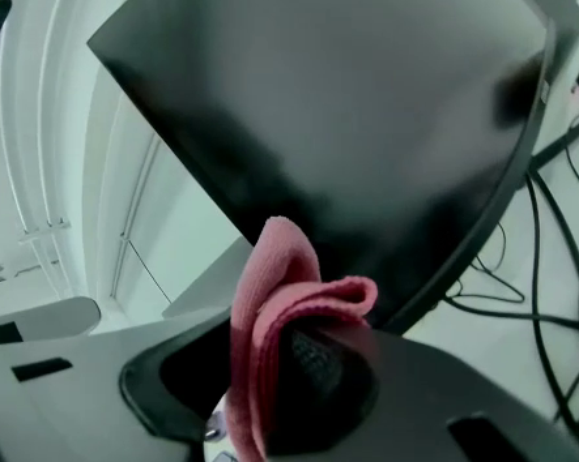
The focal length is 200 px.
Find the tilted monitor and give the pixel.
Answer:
[352, 78]

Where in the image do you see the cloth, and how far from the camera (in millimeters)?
[279, 300], 83 millimeters

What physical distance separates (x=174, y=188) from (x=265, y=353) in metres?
1.136

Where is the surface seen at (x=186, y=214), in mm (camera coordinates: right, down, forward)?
(-582, -87, 1018)

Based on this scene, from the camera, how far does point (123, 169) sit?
89.4cm

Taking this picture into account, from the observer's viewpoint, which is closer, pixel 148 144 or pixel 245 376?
pixel 245 376

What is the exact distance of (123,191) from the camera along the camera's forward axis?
1044mm

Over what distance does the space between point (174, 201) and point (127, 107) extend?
57.5cm

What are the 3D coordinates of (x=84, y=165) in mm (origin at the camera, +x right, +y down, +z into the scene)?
(-1179, -367, 734)

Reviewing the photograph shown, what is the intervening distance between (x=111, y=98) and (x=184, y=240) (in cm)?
91.1

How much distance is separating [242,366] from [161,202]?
1287 mm

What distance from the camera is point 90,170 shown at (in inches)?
31.32

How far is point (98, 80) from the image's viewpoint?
1.586 feet

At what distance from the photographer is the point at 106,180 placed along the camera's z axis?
85.3 cm

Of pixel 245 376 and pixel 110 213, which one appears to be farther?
pixel 110 213

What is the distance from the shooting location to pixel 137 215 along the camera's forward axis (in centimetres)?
125.7

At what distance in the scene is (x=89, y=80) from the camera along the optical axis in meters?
0.464

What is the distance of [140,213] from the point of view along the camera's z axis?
123.1 cm
